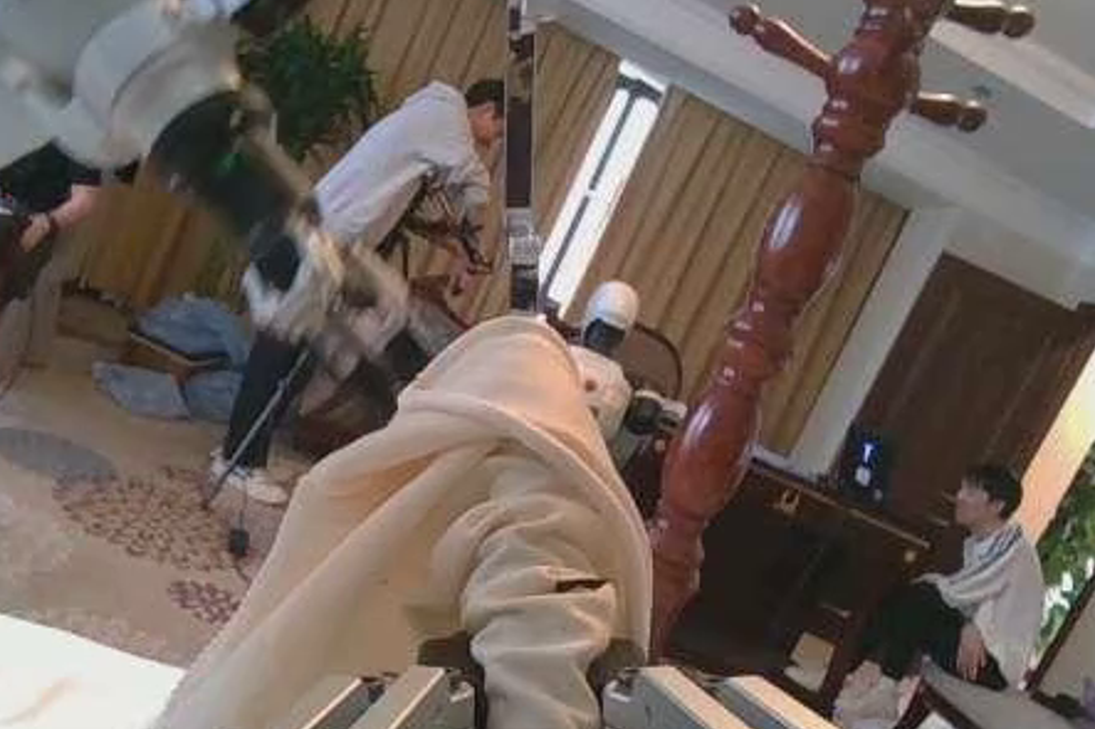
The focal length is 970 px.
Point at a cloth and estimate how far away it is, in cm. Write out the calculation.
Pixel: (999, 589)
Edges: (965, 545), (1039, 631)
Size in pixels = √((1039 − 965)² + (631 − 545)²) = 113 px
Actual size ≈ 42.0 cm
Distance from the camera = focal length × actual size / size in pixels = 970 × 42.0 / 113 = 360.5 cm
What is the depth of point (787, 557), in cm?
352.9
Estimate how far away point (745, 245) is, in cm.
503.6
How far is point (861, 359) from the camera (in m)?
4.90
